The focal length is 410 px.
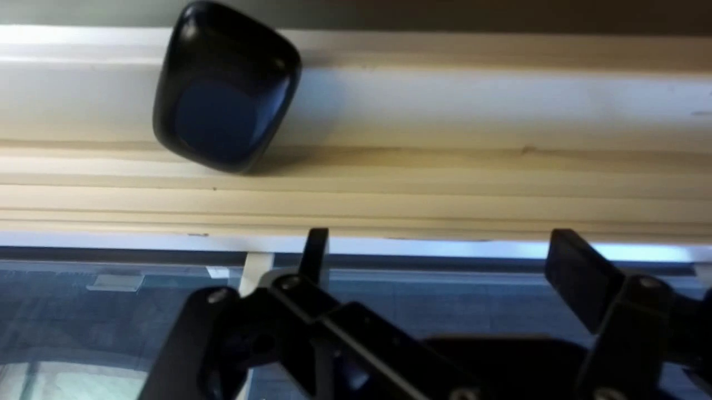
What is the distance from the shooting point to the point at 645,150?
269 millimetres

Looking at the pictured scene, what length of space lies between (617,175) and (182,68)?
0.882 ft

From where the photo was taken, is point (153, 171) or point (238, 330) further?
point (153, 171)

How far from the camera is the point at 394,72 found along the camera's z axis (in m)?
0.231

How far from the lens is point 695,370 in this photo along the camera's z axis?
113mm

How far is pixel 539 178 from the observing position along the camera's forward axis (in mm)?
270

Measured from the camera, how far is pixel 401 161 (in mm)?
275

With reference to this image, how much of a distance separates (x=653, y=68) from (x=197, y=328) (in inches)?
10.24

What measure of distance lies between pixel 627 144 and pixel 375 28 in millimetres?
202

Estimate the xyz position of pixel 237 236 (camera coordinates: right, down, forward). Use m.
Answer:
(-0.076, 0.022, 0.256)

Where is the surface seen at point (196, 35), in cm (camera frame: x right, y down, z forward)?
(-7.4, -7.6, 18.7)

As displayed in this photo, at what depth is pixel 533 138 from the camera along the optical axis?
265 millimetres

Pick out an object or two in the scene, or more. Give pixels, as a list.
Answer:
- window ledge (445, 110)

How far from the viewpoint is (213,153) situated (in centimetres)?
23.3

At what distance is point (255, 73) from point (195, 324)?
0.139 m

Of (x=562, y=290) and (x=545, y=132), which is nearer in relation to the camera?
(x=562, y=290)

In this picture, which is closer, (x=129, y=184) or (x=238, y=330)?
(x=238, y=330)

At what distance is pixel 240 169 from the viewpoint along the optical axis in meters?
0.244
